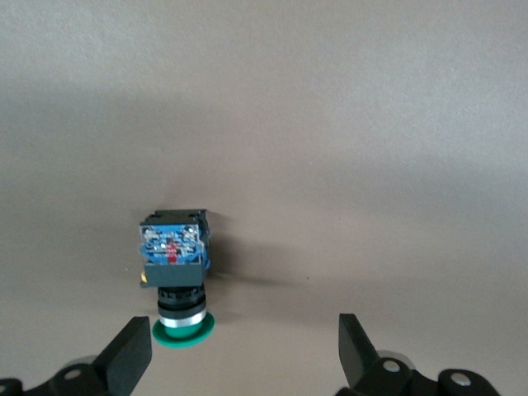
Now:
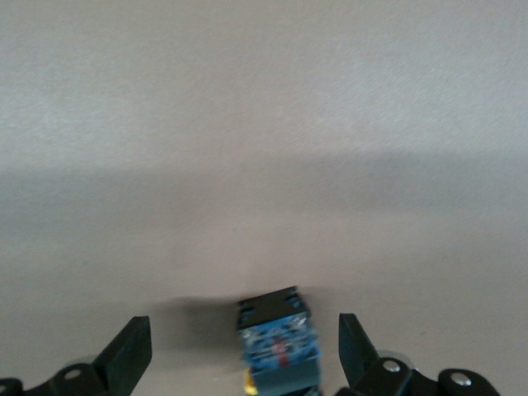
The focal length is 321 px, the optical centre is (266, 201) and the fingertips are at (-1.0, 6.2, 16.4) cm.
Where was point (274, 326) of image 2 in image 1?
[170, 230]
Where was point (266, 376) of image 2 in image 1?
[156, 268]
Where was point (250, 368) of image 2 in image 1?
[144, 259]
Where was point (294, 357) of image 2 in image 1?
[182, 259]
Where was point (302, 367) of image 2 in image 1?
[187, 269]
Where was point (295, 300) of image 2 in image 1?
[196, 216]
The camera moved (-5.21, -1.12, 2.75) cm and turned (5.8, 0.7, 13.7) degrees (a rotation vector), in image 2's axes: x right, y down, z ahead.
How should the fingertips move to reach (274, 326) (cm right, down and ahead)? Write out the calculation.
Same point in image 1: (170, 230)
Lens distortion: small
Without the rotation = (170, 230) rotated by (-5.8, -0.7, -13.7) degrees = (178, 286)
Disparity in x = 178 - 274 = -96 px
Pixels from centre = 178 - 266 = -88 px
Depth = (focal length * move right - pixels from centre * move ahead) / disparity = (321 * (-5.21) - (-88) * 2.75) / (-96) = (-1672.41 - (-242)) / (-96) = -1430.41 / (-96) = 14.9 cm
Right of the camera = (x - centre x) * depth / focal length = (274 - 266) * 14.9 / 321 = 0.4 cm
Down from the camera = (y - centre y) * depth / focal length = (326 - 201) * 14.9 / 321 = 5.8 cm
From the fingertips = (right, down, depth) - fingertips = (0.4, 5.8, 14.9) - (-1.0, 6.2, 16.4) = (1.4, -0.4, -1.5) cm
Would the fingertips close on that exact spot? yes
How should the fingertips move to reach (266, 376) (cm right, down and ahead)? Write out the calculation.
Same point in image 1: (156, 268)
Lens distortion: small
Without the rotation = (156, 268) rotated by (-5.8, -0.7, -13.7) degrees = (172, 329)
Disparity in x = 172 - 266 = -94 px
Pixels from centre = 172 - 266 = -94 px
Depth = (focal length * move right - pixels from centre * move ahead) / disparity = (321 * (-5.21) - (-94) * 2.75) / (-94) = (-1672.41 - (-258.5)) / (-94) = -1413.91 / (-94) = 15.0 cm
Right of the camera = (x - centre x) * depth / focal length = (266 - 266) * 15.0 / 321 = 0.0 cm
Down from the camera = (y - centre y) * depth / focal length = (376 - 201) * 15.0 / 321 = 8.2 cm
From the fingertips = (right, down, depth) - fingertips = (0.0, 8.2, 15.0) - (-1.0, 6.2, 16.4) = (1.0, 2.0, -1.4) cm
Would the fingertips close on that exact spot? no
